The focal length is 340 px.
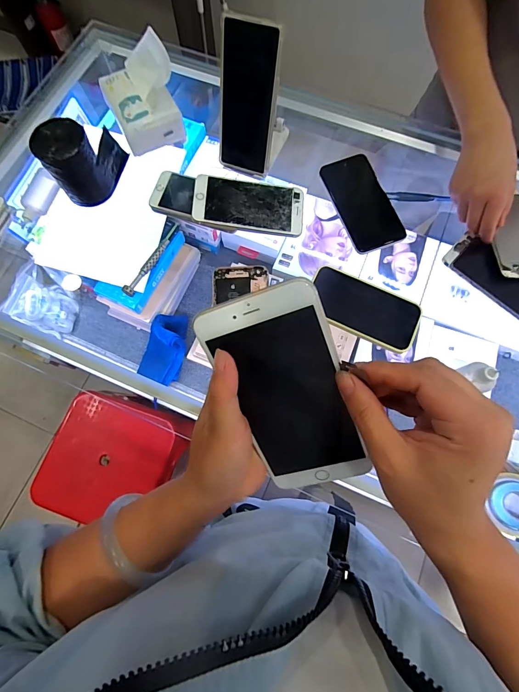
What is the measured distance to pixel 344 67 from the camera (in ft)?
4.32

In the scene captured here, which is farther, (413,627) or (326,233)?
(326,233)

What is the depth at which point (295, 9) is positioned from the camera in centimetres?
126.6

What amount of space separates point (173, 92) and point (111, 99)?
0.26 m

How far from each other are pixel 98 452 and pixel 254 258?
1.972 feet

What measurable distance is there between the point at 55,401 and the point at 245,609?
1396mm

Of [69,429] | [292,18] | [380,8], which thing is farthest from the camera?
[292,18]

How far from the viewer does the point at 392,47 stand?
119.7 centimetres

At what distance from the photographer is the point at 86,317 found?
75.0cm

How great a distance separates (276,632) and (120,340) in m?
0.68

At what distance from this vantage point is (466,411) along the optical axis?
0.548ft

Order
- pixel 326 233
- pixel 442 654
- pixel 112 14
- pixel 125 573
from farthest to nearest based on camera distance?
1. pixel 112 14
2. pixel 326 233
3. pixel 125 573
4. pixel 442 654

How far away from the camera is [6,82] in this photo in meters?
1.43

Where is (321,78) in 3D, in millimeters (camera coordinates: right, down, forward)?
(248, -1068, 1372)

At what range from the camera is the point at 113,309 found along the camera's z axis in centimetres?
74.2

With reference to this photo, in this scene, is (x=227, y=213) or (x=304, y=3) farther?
(x=304, y=3)

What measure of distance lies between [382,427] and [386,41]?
5.083ft

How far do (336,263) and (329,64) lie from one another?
3.599ft

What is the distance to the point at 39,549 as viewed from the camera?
258 millimetres

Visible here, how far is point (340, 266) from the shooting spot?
0.73m

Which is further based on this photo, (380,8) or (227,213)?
(380,8)

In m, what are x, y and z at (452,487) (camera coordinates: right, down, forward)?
(0.098, 0.072, 0.174)

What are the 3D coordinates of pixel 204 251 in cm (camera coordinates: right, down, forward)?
(-12.6, -21.6, 78.8)
